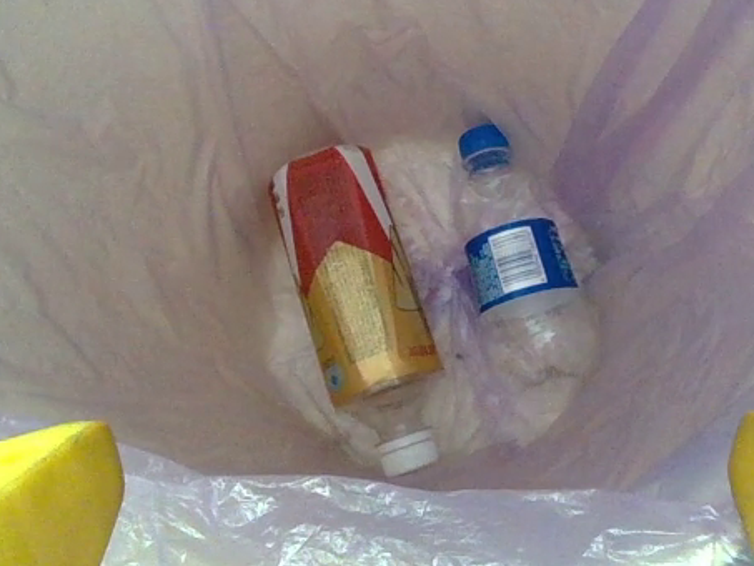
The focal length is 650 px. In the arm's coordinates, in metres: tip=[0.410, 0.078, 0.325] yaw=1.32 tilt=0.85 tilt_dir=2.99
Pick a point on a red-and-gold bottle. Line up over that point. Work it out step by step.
Red-and-gold bottle: pixel (353, 278)
Spot straight below the gripper: (486, 473)
Gap right in the picture ≈ -0.064 m
Gap up in the picture ≈ 0.098 m
Picture right, in the arm's axes = (cos(yaw), sin(yaw)) = (cos(1.32), sin(1.32)) = (0.248, 0.969)
Picture up, in the arm's axes = (-sin(yaw), cos(yaw)) = (-0.969, 0.248)
Move = gap right × picture right + gap up × picture up = -0.064 × (0.248, 0.969) + 0.098 × (-0.969, 0.248) = (-0.111, -0.038) m
Target = tip + move = (0.410, 0.078) + (-0.111, -0.038) = (0.299, 0.040) m
Distance to move = √((-0.111)² + (-0.038)²) = 0.117 m
Already lined up (within 0.02 m)? 0.117 ≥ 0.02, so no
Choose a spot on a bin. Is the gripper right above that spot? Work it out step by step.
Bin: pixel (684, 137)
Spot straight below the gripper: (486, 473)
Gap right in the picture ≈ 0.083 m
Gap up in the picture ≈ 0.110 m
Picture right, in the arm's axes = (cos(yaw), sin(yaw)) = (cos(1.32), sin(1.32)) = (0.248, 0.969)
Picture up, in the arm's axes = (-sin(yaw), cos(yaw)) = (-0.969, 0.248)
Move = gap right × picture right + gap up × picture up = 0.083 × (0.248, 0.969) + 0.110 × (-0.969, 0.248) = (-0.086, 0.108) m
Target = tip + move = (0.410, 0.078) + (-0.086, 0.108) = (0.324, 0.186) m
Distance to move = √((-0.086)² + 0.108²) = 0.138 m
Lined up (within 0.02 m)? 0.138 ≥ 0.02, so no
